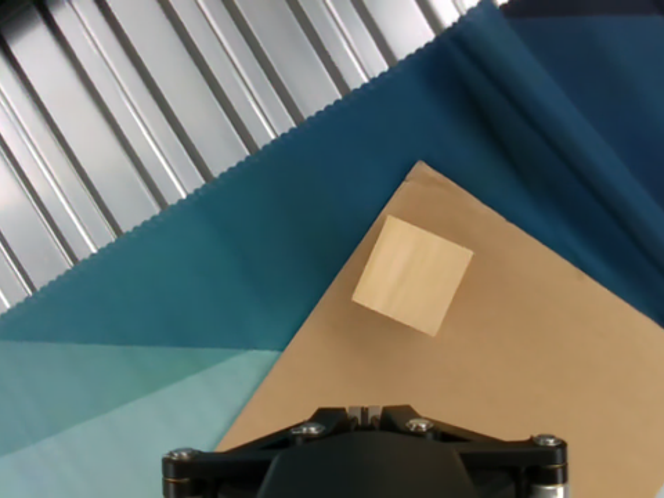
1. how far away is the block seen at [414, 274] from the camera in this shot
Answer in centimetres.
39.5
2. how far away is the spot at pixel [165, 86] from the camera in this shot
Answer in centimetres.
46.9
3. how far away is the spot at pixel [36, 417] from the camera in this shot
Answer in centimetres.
49.1
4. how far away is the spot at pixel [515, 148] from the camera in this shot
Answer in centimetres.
44.5
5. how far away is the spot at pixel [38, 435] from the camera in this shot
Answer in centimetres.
49.1
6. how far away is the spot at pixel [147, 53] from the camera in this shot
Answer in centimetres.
46.9
